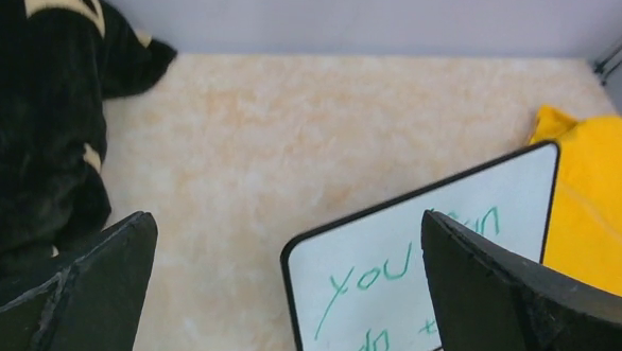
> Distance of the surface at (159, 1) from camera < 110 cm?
yes
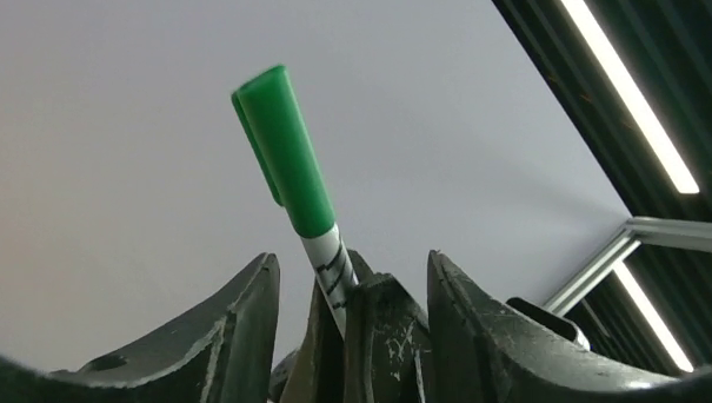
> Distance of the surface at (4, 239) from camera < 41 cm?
no
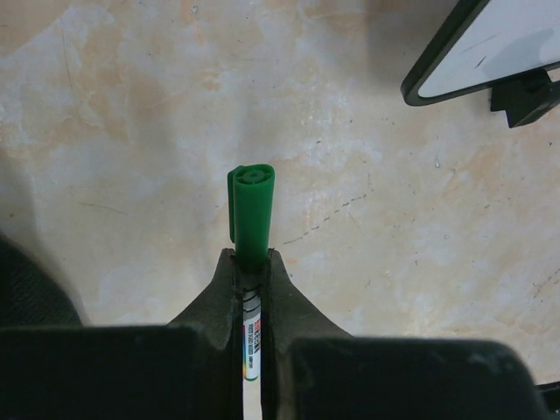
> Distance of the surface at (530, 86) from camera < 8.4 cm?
no
